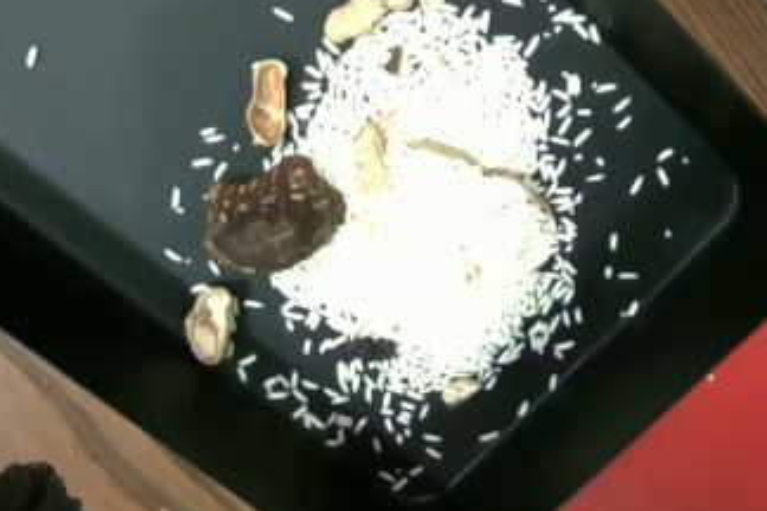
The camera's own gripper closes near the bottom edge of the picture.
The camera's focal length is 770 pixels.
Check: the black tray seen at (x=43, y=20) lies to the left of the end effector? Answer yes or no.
Yes.

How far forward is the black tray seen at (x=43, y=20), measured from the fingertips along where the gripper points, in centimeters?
16.1

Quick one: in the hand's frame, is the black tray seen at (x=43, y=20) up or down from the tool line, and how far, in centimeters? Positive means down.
-3.0

